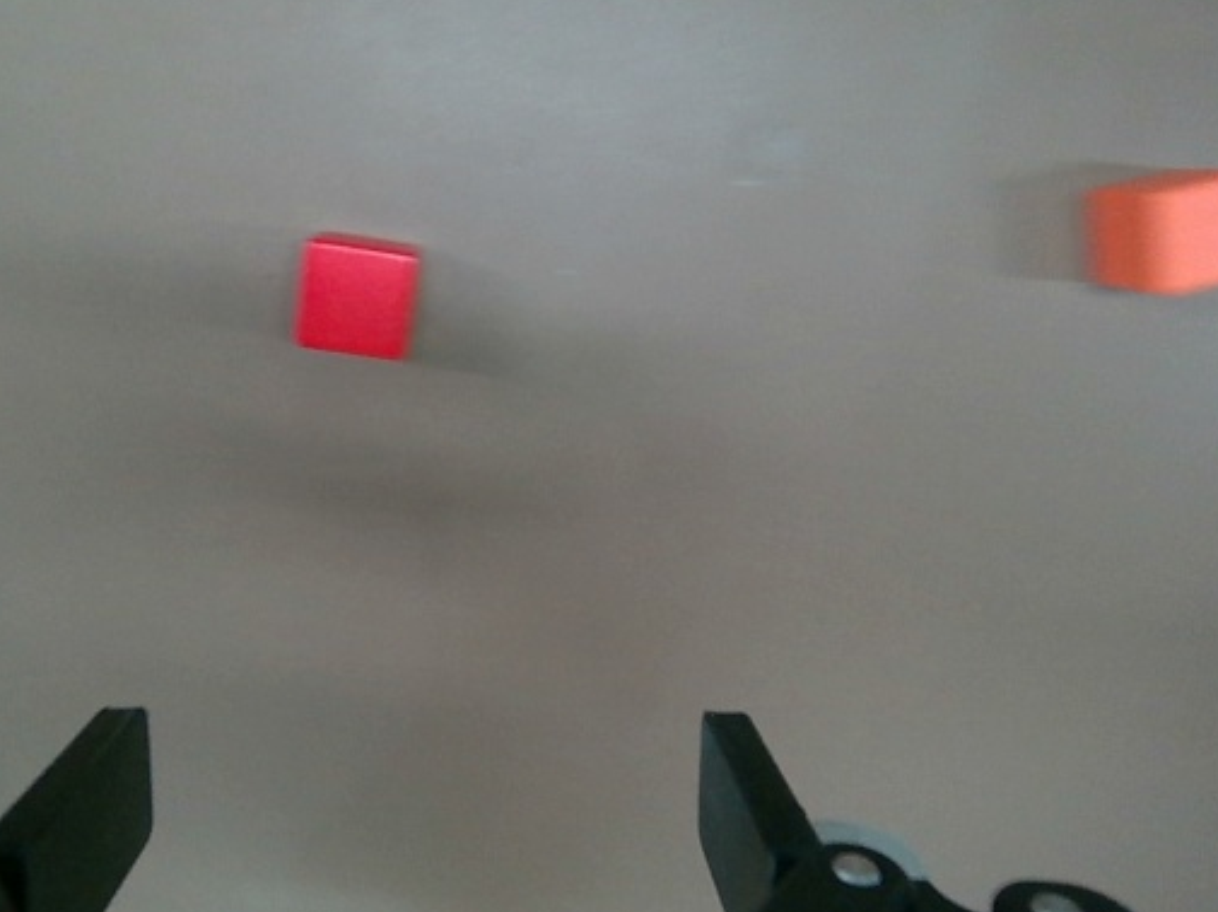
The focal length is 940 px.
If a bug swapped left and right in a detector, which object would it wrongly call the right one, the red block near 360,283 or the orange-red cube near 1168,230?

the red block

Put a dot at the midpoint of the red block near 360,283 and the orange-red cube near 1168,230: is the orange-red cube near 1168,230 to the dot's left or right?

right

